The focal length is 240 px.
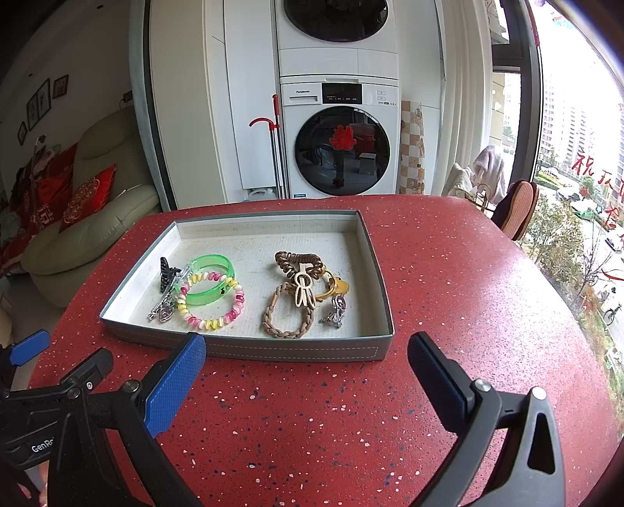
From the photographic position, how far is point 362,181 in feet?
4.004

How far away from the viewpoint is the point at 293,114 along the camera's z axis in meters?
1.002

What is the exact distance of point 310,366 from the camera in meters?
0.187

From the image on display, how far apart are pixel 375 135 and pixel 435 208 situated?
86.8 centimetres

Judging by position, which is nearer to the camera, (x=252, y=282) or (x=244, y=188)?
(x=252, y=282)

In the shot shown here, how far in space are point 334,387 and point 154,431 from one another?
0.147 meters

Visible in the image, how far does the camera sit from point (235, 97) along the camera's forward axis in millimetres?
957

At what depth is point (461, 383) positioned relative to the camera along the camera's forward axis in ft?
0.192

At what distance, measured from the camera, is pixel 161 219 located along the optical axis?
1.485 ft

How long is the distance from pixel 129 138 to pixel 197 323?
58.99 inches

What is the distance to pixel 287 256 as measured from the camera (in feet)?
0.927

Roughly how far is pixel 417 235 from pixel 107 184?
1495mm

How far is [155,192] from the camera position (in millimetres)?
961

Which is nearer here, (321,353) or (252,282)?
(321,353)

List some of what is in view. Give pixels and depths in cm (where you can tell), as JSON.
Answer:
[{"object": "bright window", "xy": [577, 156]}, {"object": "table", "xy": [448, 273], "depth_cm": 26.4}, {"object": "pink-and-yellow coil band", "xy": [212, 302]}, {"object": "stacked washer", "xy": [341, 150], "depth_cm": 111.8}, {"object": "black clip", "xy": [165, 273], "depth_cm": 25.9}, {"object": "tray", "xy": [249, 353], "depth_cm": 18.1}]

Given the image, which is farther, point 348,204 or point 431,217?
point 348,204

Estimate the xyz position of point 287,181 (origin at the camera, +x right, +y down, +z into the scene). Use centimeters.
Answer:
(-9.5, -44.3, 119.9)

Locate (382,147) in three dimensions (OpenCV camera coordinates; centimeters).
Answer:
(40.2, -62.3, 109.8)
